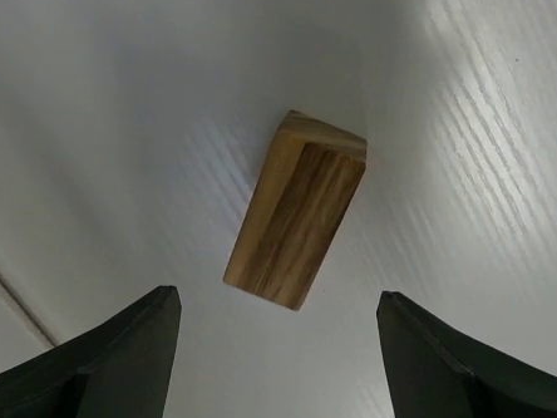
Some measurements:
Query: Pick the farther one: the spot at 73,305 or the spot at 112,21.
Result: The spot at 73,305
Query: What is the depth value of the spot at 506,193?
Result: 17.2 cm
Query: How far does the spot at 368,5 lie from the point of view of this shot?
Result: 15.7 cm
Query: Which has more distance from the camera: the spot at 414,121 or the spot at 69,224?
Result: The spot at 69,224
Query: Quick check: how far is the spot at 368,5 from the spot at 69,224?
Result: 14.5 cm
